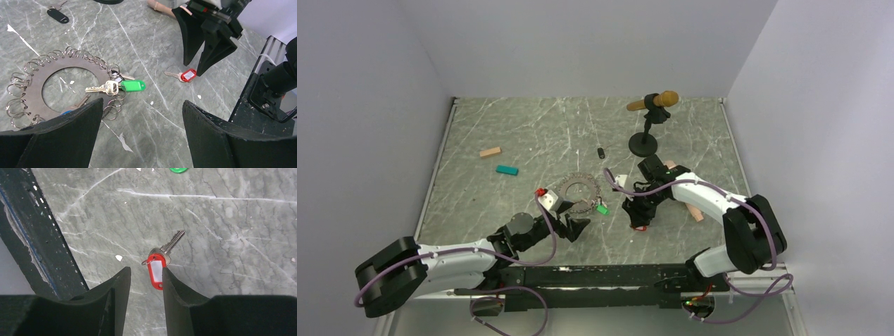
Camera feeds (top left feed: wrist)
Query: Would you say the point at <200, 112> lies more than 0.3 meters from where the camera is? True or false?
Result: false
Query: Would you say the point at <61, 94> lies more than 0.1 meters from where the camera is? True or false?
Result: true
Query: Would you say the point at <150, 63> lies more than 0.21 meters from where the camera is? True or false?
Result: true
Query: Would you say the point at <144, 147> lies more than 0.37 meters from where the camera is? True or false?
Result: false
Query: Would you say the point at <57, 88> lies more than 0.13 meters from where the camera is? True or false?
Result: true
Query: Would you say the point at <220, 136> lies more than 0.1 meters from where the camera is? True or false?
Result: false
